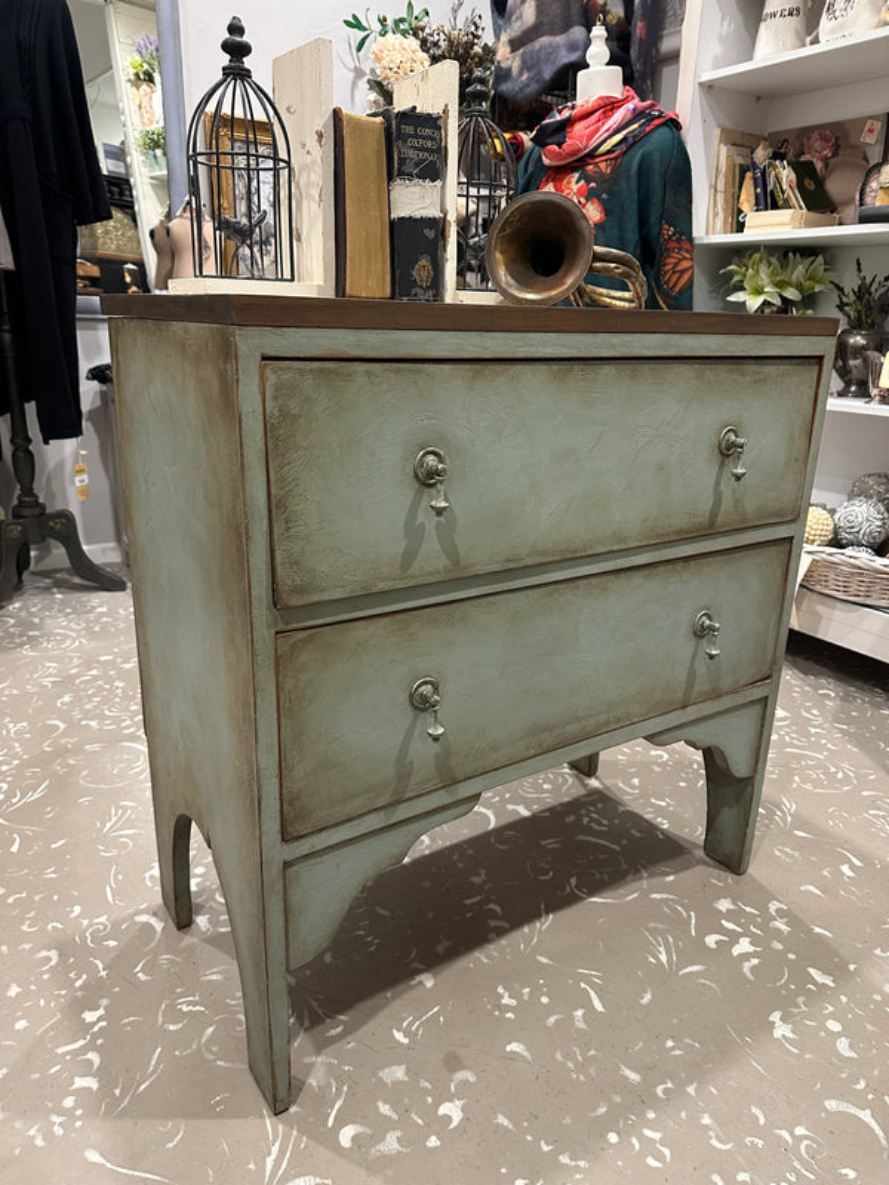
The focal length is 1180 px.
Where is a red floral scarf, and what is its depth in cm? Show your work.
Pixel: (597, 128)
Edges: (537, 144), (674, 111)
Size in the image = √((674 - 537)² + (144 - 111)²) = 141 px
True size ≈ 24.1 cm
Depth = focal length × true size / size in the image = 1180 × 24.1 / 141 = 201.7 cm
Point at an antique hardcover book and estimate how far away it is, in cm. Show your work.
Pixel: (417, 203)
Edges: (414, 110), (420, 299)
Size in the image = √((420 - 414)² + (299 - 110)²) = 189 px
True size ≈ 21.5 cm
Depth = focal length × true size / size in the image = 1180 × 21.5 / 189 = 134.2 cm
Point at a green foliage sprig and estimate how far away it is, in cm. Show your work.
Pixel: (777, 280)
Edges: (729, 282), (833, 277)
Size in the image = √((833 - 729)² + (282 - 277)²) = 104 px
True size ≈ 21.2 cm
Depth = focal length × true size / size in the image = 1180 × 21.2 / 104 = 240.5 cm
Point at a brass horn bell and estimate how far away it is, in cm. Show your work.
Pixel: (556, 256)
Edges: (491, 228), (646, 295)
Size in the image = √((646 - 491)² + (295 - 228)²) = 169 px
True size ≈ 18.9 cm
Depth = focal length × true size / size in the image = 1180 × 18.9 / 169 = 132.0 cm
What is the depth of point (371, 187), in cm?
132.3
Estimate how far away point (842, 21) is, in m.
2.116
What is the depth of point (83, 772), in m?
1.891
